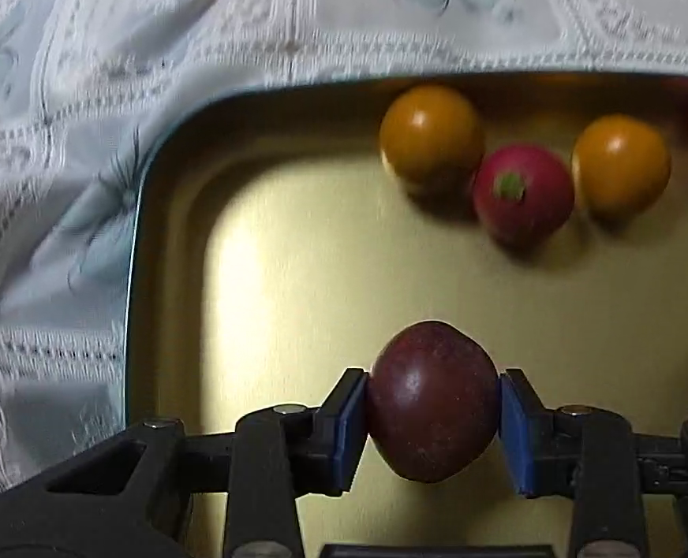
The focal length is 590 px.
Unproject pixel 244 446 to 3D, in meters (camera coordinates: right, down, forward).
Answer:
(-0.017, 0.027, 0.093)

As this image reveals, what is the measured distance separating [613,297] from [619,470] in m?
0.141

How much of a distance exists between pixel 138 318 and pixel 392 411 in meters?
0.090

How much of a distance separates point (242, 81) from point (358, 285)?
0.316 feet

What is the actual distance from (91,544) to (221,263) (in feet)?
0.519

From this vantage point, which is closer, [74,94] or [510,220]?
[510,220]

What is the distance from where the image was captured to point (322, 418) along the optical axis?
0.374ft

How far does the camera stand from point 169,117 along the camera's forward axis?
225 millimetres

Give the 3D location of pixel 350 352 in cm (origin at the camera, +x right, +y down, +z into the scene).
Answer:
(0.2, 2.5, 20.3)

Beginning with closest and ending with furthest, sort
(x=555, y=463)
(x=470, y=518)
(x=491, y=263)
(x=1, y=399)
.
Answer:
(x=555, y=463), (x=1, y=399), (x=470, y=518), (x=491, y=263)

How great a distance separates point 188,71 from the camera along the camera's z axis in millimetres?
231

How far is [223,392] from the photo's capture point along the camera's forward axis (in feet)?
0.658

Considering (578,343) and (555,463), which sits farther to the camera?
(578,343)

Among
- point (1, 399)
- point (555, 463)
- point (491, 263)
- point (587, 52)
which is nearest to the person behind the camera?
point (555, 463)

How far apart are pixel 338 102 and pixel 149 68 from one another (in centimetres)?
10.0

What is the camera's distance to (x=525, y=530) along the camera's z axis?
179 millimetres

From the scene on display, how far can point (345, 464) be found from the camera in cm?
10.9

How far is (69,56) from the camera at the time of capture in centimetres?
24.8

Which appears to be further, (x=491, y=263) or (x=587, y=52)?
(x=587, y=52)

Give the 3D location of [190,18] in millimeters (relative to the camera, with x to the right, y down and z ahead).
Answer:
(-75, -118, 248)

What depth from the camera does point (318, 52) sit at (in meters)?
0.232

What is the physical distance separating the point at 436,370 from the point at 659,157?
4.91 inches

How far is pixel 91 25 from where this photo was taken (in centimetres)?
25.1
